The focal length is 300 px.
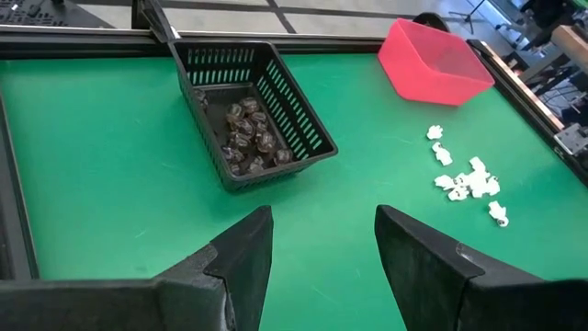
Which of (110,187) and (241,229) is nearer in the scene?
(241,229)

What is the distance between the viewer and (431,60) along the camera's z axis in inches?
21.70

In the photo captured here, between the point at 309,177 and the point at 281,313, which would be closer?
the point at 281,313

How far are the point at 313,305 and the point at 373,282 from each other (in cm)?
6.6

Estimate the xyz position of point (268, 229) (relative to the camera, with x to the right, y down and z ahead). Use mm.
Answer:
(-9, 19, 92)

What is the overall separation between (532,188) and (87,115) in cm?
61.6

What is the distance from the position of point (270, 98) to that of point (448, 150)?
291 mm

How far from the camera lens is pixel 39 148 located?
22.7cm

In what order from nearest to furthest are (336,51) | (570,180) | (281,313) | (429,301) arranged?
(429,301)
(281,313)
(336,51)
(570,180)

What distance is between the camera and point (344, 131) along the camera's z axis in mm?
378

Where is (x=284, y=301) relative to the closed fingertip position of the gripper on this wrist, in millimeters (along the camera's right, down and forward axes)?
(-20, 88, 128)

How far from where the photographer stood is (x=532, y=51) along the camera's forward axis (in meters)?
2.63

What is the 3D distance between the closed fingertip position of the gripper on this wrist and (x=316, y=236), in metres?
0.18

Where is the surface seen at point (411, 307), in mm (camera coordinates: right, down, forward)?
(31, 38, 79)

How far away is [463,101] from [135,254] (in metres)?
0.54

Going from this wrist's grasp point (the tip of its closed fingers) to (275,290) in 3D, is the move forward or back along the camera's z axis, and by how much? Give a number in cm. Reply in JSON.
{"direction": "forward", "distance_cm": 13.0}

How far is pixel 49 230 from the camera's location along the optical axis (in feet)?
0.66

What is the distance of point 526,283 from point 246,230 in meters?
0.06

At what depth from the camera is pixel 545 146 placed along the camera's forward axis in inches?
23.33

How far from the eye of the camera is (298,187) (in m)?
0.30

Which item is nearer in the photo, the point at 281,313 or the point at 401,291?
the point at 401,291

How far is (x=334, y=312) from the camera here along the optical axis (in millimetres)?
248

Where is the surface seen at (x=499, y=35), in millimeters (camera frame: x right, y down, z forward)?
(1986, -1289, 2888)

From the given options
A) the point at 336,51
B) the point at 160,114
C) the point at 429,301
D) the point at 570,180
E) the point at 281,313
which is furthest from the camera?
the point at 570,180

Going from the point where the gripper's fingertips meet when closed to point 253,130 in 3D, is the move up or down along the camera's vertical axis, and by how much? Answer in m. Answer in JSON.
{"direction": "up", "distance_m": 0.056}

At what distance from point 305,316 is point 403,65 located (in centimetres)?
38.4

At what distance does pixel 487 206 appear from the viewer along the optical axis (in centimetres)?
40.8
